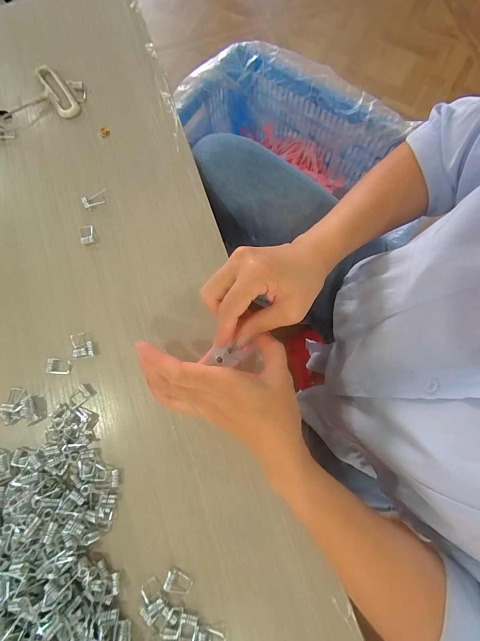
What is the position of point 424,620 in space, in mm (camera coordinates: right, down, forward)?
(127, 206, 205)

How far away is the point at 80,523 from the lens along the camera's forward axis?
0.255 meters

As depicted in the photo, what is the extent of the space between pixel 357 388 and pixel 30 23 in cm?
60.4

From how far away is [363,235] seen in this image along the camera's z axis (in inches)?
10.93

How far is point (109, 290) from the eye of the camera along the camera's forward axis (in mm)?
315

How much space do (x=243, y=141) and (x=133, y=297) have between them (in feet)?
0.723

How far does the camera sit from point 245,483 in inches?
10.79

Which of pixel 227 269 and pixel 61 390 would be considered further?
pixel 61 390

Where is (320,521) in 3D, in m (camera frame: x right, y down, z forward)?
(0.060, 0.151, 0.224)

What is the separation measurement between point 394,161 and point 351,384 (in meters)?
0.228

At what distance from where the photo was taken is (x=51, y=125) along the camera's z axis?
35.3 cm

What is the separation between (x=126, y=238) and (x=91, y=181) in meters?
0.084

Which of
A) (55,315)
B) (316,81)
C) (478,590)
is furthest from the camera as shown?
(316,81)

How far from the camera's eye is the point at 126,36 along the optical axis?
0.380 metres

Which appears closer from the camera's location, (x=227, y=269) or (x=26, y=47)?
(x=227, y=269)

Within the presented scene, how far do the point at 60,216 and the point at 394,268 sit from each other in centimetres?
35.3

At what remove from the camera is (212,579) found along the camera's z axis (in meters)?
0.262

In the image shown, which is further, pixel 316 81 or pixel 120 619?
pixel 316 81

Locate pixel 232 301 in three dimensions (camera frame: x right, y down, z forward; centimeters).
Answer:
(-0.6, -1.5, 23.1)

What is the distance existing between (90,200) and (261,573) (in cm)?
41.0

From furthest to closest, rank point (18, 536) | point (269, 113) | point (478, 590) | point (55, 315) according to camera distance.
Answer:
point (269, 113) > point (55, 315) > point (18, 536) > point (478, 590)

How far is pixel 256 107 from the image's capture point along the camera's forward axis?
89.8 centimetres

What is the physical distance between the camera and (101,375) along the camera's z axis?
29.7 centimetres
